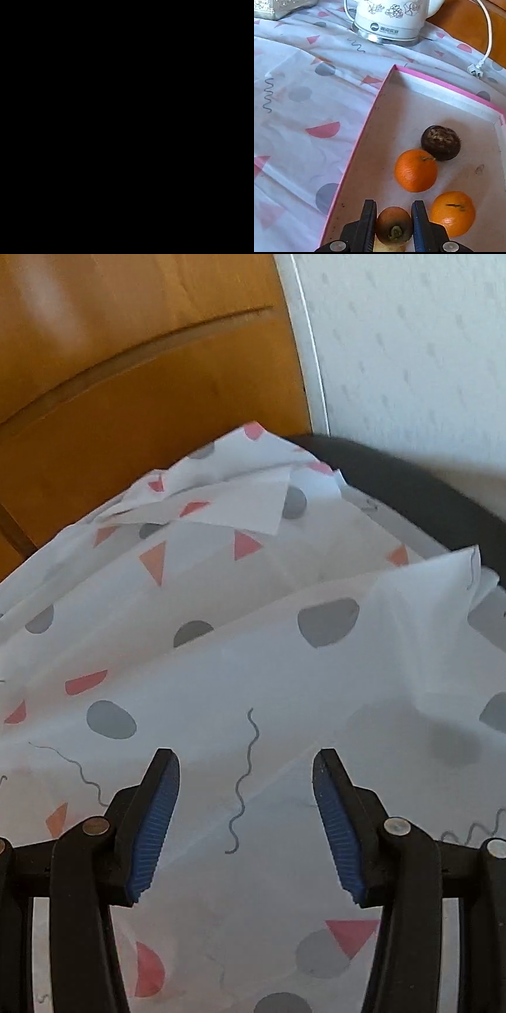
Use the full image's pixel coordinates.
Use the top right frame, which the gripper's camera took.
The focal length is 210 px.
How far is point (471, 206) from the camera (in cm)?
16.7
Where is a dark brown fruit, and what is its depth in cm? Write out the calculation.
Position in the image: (440, 142)
Edges: (425, 130), (457, 154)
Size in the image = sqrt((457 - 425)^2 + (154 - 130)^2) = 40 px
Actual size ≈ 4.5 cm
Depth = focal length * actual size / size in the image = 210 * 4.5 / 40 = 23.6 cm
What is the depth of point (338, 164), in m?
0.198
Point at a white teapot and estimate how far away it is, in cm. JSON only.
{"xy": [391, 6], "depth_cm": 32.6}
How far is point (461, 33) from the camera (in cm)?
44.9
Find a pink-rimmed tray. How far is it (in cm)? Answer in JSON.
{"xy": [485, 175], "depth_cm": 24.1}
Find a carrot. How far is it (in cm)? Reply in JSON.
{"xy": [394, 224], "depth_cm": 10.4}
